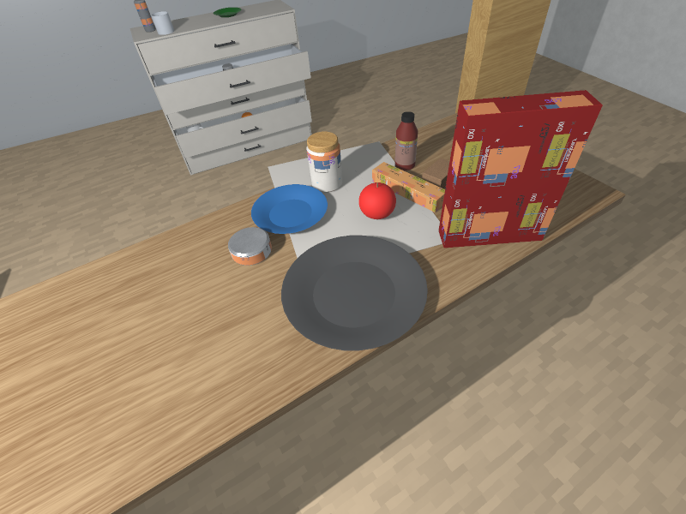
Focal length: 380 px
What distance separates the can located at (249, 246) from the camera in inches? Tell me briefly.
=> The can located at (249, 246) sits about 30.2 inches away.
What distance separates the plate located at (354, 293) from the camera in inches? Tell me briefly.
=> The plate located at (354, 293) sits about 27.8 inches away.
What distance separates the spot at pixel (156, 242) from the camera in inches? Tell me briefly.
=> The spot at pixel (156, 242) sits about 33.2 inches away.
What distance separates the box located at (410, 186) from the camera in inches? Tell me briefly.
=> The box located at (410, 186) sits about 34.0 inches away.
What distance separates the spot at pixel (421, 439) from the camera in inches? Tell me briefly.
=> The spot at pixel (421, 439) sits about 48.9 inches away.
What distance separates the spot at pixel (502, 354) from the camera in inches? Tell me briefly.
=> The spot at pixel (502, 354) sits about 56.2 inches away.
